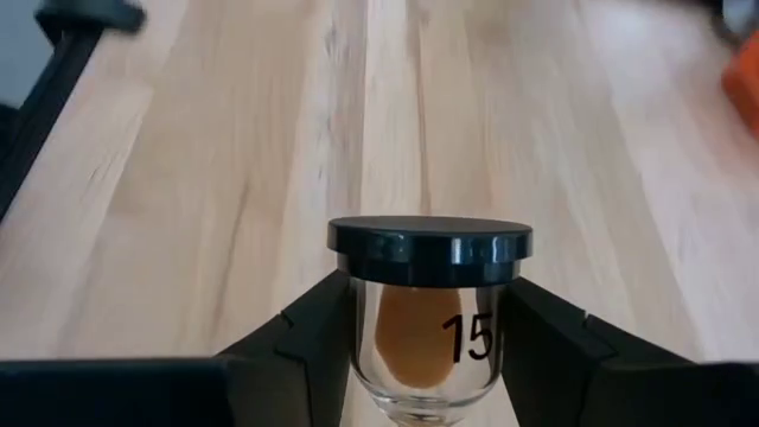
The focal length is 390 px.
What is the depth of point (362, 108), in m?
0.281
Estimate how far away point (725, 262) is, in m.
0.292
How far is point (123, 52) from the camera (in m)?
0.256
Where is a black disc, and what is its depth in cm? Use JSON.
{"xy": [409, 250], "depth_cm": 7.5}
